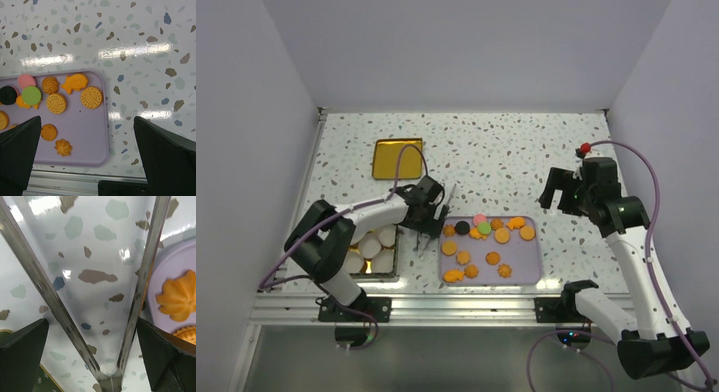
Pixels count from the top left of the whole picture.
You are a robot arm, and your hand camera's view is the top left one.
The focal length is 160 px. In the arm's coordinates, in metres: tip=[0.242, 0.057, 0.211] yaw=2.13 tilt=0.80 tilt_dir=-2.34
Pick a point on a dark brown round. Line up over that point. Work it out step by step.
Dark brown round: pixel (7, 95)
Spot straight below the gripper: (110, 98)
Error right in the picture ≈ -0.239 m
Error up in the picture ≈ 0.007 m
Picture right, in the arm's axes = (cos(yaw), sin(yaw)) = (cos(2.13), sin(2.13)) = (-0.531, 0.848)
Picture up, in the arm's axes = (-sin(yaw), cos(yaw)) = (-0.848, -0.531)
Move = error right × picture right + error up × picture up = -0.239 × (-0.531, 0.848) + 0.007 × (-0.848, -0.531) = (0.121, -0.206) m
New position = tip + move = (0.242, 0.057) + (0.121, -0.206) = (0.363, -0.149) m
Length of the move = √(0.121² + (-0.206)²) = 0.239 m
Lined up before moving (within 0.02 m)? 0.239 ≥ 0.02, so no
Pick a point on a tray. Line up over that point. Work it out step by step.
Tray: pixel (85, 134)
Spot straight below the gripper: (110, 98)
Error right in the picture ≈ -0.056 m
Error up in the picture ≈ -0.084 m
Picture right, in the arm's axes = (cos(yaw), sin(yaw)) = (cos(2.13), sin(2.13)) = (-0.531, 0.848)
Picture up, in the arm's axes = (-sin(yaw), cos(yaw)) = (-0.848, -0.531)
Move = error right × picture right + error up × picture up = -0.056 × (-0.531, 0.848) + (-0.084) × (-0.848, -0.531) = (0.101, -0.003) m
New position = tip + move = (0.242, 0.057) + (0.101, -0.003) = (0.343, 0.054) m
Length of the move = √(0.101² + (-0.003)²) = 0.101 m
Lined up before moving (within 0.02 m)? 0.101 ≥ 0.02, so no
